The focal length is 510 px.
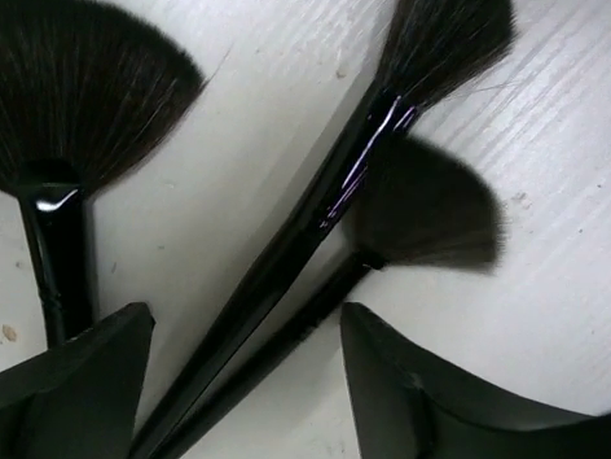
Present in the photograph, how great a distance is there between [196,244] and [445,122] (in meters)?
0.074

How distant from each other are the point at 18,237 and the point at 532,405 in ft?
0.436

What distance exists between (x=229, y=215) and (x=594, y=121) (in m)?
0.098

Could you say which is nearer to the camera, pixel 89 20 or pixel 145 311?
pixel 89 20

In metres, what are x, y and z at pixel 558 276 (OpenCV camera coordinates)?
(0.074, 0.014, 0.151)

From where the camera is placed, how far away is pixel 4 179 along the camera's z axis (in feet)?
0.418

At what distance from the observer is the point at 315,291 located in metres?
0.148

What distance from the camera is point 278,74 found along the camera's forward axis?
0.418 feet

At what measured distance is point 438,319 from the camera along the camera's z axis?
0.154 metres

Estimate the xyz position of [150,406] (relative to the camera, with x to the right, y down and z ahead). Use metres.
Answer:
(-0.050, 0.058, 0.159)

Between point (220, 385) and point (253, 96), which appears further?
point (220, 385)

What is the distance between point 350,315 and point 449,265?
33mm

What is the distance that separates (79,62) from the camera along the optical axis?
4.72 inches

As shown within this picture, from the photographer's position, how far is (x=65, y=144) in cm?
12.6

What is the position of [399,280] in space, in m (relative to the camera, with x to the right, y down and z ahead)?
(0.027, 0.015, 0.149)

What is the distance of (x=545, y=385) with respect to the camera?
0.540 ft

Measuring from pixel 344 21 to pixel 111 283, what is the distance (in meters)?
0.095

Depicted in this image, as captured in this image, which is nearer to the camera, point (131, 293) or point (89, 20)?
point (89, 20)

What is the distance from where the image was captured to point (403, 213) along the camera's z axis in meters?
0.137

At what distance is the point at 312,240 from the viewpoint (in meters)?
0.136
